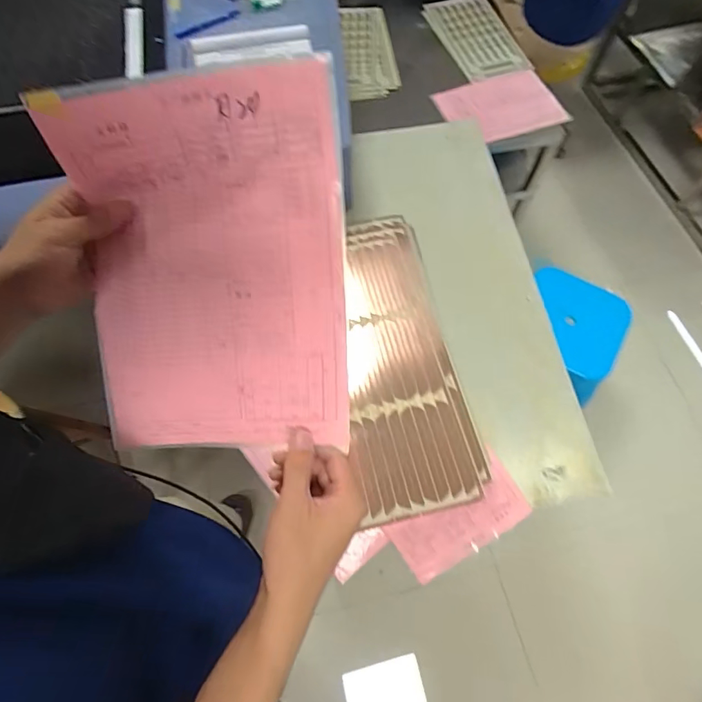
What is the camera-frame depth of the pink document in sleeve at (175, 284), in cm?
36.9
